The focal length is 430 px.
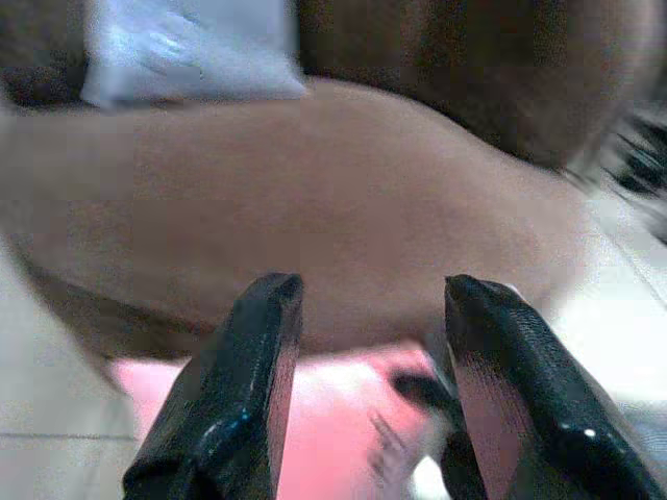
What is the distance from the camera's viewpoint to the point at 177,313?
0.383 m

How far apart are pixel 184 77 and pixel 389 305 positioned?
1.236ft

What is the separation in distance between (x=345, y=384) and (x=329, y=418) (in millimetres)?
32

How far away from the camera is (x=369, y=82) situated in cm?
76.2

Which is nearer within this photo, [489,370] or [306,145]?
[489,370]

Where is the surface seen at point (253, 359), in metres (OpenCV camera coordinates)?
(-0.013, 0.016, 0.064)

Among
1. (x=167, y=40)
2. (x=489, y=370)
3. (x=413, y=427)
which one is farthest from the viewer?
(x=167, y=40)

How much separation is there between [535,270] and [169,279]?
0.372 metres

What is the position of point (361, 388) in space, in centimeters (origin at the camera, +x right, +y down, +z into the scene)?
(2.0, 12.0, 37.3)

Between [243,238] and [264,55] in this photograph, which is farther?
[264,55]

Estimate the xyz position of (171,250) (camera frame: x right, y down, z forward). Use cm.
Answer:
(-15.3, -0.1, 38.7)

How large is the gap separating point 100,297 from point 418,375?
0.301m

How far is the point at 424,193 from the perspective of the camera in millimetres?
475

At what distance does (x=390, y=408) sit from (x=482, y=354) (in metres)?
0.317

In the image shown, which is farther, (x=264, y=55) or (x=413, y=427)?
(x=264, y=55)

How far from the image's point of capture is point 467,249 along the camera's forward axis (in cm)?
43.8

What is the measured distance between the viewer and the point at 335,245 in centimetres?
40.7

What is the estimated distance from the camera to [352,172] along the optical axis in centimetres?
47.4

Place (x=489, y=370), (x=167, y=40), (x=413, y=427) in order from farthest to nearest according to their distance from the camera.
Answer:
(x=167, y=40) > (x=413, y=427) > (x=489, y=370)

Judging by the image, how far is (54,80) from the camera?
51.2 centimetres

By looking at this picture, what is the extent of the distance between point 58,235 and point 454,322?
424 millimetres

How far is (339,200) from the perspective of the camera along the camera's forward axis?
440mm

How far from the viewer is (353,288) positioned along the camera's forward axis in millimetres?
391
